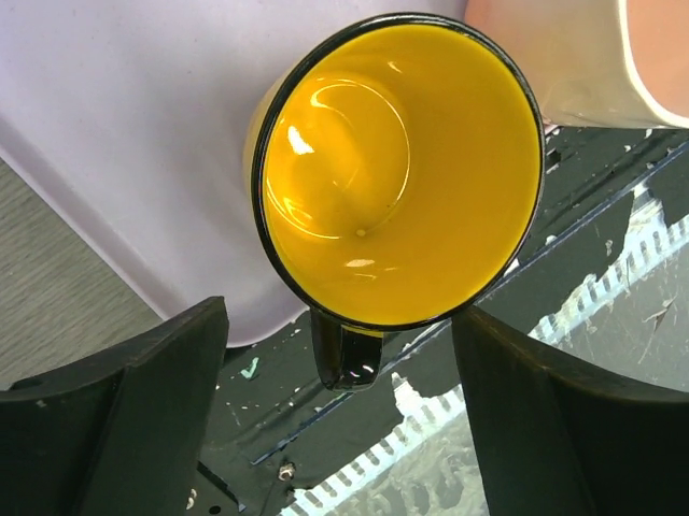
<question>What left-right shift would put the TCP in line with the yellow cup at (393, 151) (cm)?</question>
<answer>Right: 2.3cm</answer>
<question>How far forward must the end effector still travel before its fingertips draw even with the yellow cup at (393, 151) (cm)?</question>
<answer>Around 7.1cm</answer>
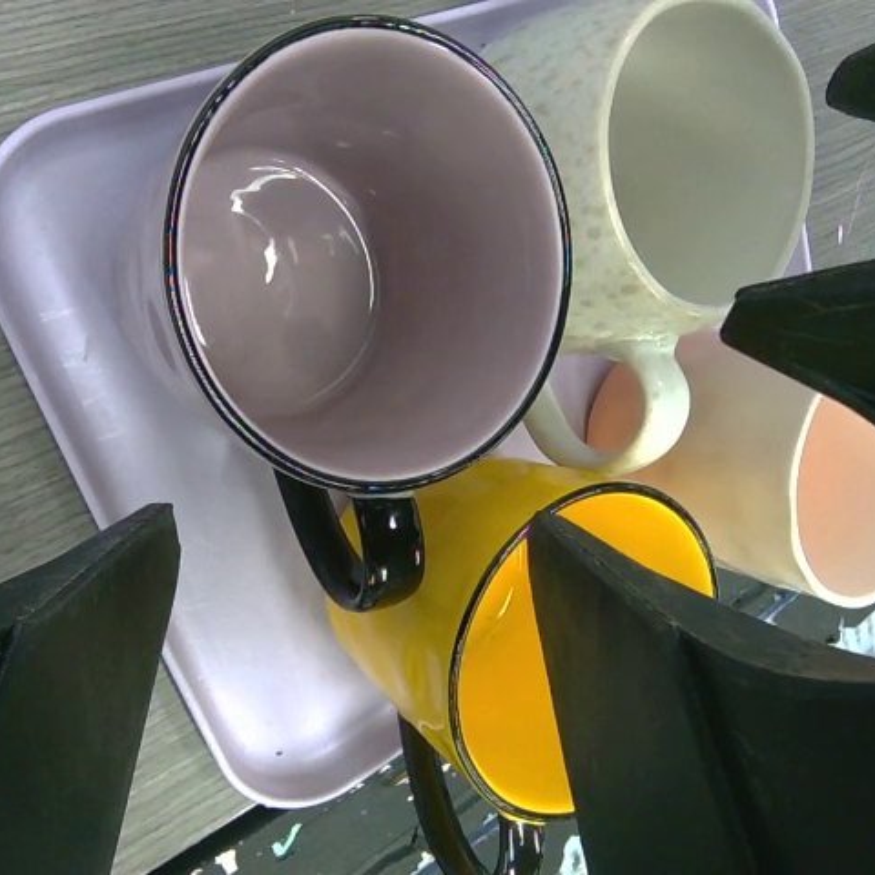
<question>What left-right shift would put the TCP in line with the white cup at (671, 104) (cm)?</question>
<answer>Right: 9.0cm</answer>
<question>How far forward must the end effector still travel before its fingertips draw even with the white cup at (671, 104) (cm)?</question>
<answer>Around 12.1cm</answer>
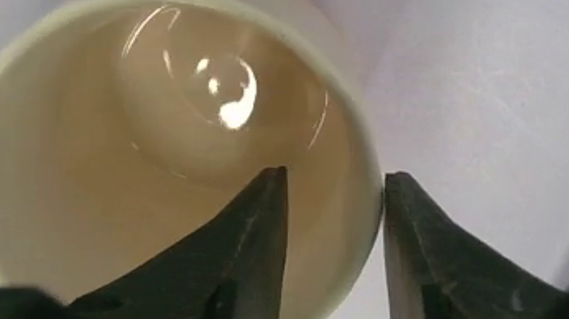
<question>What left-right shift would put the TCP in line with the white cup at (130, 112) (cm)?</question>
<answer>Left: 6.6cm</answer>
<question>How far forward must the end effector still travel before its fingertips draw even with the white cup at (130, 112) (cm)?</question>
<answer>Around 4.9cm</answer>
